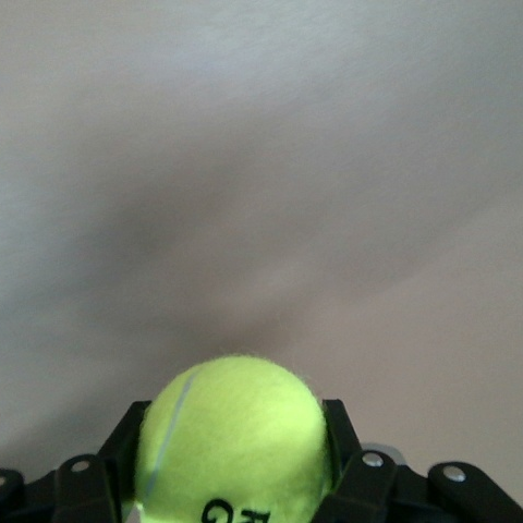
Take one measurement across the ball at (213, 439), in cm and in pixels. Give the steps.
True size ≈ 5.8 cm
Edge pixels: (138, 439), (326, 439)
Size in pixels = 326 - 138 = 188 px
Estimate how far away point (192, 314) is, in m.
0.246
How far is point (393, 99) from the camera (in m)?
0.212
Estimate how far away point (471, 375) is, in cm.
28.8
